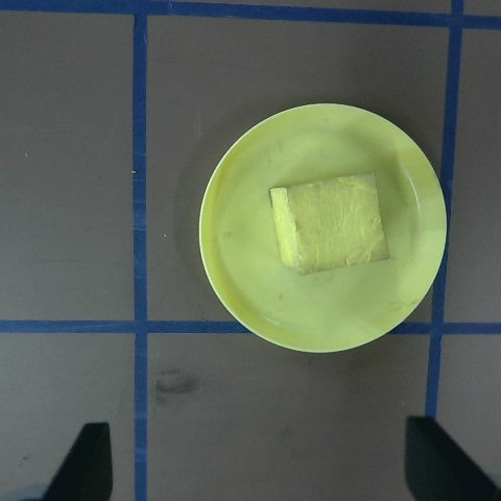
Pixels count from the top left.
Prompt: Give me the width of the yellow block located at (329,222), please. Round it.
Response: 8 cm

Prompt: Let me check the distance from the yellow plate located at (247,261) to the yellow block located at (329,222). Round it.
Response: 7 cm

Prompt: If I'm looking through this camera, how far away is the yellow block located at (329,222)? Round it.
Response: 33 cm

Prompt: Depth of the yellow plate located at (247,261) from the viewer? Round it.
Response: 37 cm

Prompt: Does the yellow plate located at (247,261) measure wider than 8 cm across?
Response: yes

